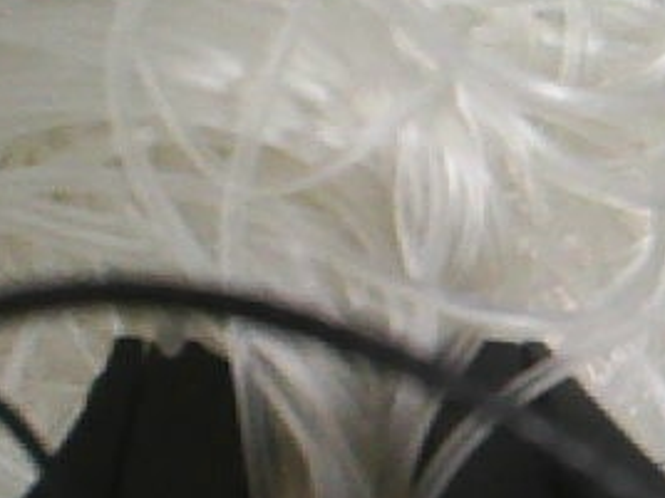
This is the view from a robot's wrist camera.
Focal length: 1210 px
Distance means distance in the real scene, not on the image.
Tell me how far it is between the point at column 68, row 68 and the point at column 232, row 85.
1.7 cm or so.

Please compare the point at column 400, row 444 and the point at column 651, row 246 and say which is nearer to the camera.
The nearer one is the point at column 400, row 444.

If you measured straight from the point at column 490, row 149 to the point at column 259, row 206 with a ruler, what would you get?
Straight line: 2.3 cm.

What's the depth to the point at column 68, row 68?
Roughly 11.6 cm.

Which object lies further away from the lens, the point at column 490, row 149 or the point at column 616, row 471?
The point at column 490, row 149 is farther.

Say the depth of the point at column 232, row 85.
Roughly 11.1 cm.

